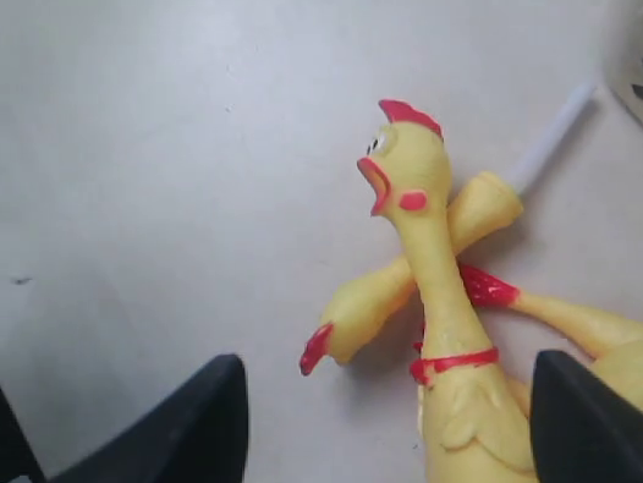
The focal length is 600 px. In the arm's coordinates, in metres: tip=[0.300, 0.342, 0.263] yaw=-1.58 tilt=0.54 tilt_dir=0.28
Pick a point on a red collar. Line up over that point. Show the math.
Red collar: at (422, 367)
Spot straight below the gripper: (449, 360)
Error right in the picture ≈ -0.015 m
Error up in the picture ≈ -0.004 m
Picture right, in the arm's axes = (cos(yaw), sin(yaw)) = (cos(-1.58), sin(-1.58)) = (-0.009, -1.000)
Picture up, in the arm's axes = (-sin(yaw), cos(yaw)) = (1.000, -0.009)
Move = error right × picture right + error up × picture up = -0.015 × (-0.009, -1.000) + (-0.004) × (1.000, -0.009) = (-0.004, 0.015) m
Target = tip + move = (0.300, 0.342) + (-0.004, 0.015) = (0.296, 0.357) m
Distance to move = √((-0.004)² + 0.015²) = 0.016 m
Lined up already (within 0.02 m)? 0.016 < 0.02, so yes
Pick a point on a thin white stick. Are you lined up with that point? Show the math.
Thin white stick: at (522, 175)
Spot straight below the gripper: (449, 360)
Error right in the picture ≈ 0.045 m
Error up in the picture ≈ 0.120 m
Picture right, in the arm's axes = (cos(yaw), sin(yaw)) = (cos(-1.58), sin(-1.58)) = (-0.009, -1.000)
Picture up, in the arm's axes = (-sin(yaw), cos(yaw)) = (1.000, -0.009)
Move = error right × picture right + error up × picture up = 0.045 × (-0.009, -1.000) + 0.120 × (1.000, -0.009) = (0.120, -0.046) m
Target = tip + move = (0.300, 0.342) + (0.120, -0.046) = (0.420, 0.296) m
Distance to move = √(0.120² + (-0.046)²) = 0.129 m
Lined up (within 0.02 m)? 0.129 ≥ 0.02, so no
